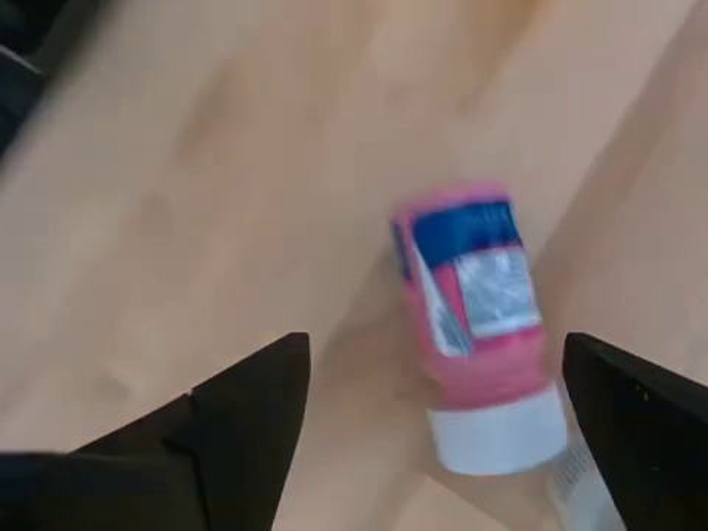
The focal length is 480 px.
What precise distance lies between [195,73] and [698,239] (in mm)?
189

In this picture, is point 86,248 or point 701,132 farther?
point 86,248

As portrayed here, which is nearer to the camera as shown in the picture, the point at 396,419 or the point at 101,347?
the point at 396,419

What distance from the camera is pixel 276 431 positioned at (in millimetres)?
85

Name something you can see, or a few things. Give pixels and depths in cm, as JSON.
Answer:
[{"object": "pink bottle", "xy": [468, 295], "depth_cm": 12.9}]

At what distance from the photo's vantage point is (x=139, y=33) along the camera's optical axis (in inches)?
7.69

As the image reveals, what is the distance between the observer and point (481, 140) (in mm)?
163

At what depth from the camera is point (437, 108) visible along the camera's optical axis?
168 millimetres

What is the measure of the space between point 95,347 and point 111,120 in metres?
0.09

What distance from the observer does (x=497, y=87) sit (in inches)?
6.45

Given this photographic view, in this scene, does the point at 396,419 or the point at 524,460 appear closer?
the point at 524,460

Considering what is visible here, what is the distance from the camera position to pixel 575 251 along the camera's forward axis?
153 millimetres

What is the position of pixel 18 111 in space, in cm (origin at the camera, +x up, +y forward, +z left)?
(6.0, 19.9, 13.0)

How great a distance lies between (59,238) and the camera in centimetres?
19.4

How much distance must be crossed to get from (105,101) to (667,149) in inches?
8.18

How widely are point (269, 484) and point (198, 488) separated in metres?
0.03

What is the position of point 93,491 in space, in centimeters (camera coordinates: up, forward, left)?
(-2.0, 4.3, 2.2)

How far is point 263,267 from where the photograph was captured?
17.5cm
